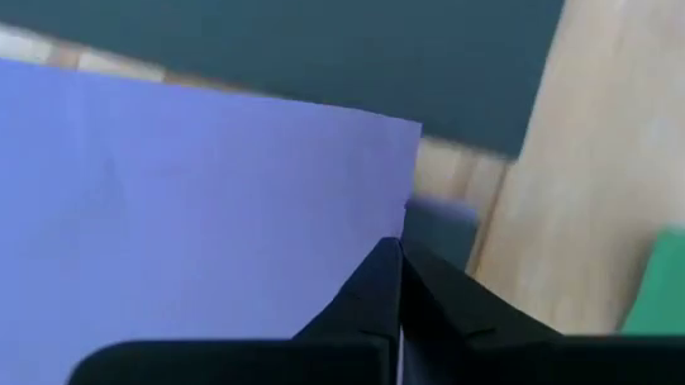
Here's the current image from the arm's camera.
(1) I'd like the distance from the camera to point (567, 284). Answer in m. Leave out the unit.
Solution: 0.144
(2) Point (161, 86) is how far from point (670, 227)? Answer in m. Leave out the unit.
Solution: 0.206
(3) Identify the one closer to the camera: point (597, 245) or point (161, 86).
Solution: point (597, 245)
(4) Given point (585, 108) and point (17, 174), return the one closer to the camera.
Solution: point (585, 108)
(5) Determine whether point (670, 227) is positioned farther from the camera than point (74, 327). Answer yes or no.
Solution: no
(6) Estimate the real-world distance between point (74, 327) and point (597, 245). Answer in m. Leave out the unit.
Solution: 0.212
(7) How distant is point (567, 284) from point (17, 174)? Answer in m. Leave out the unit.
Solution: 0.233
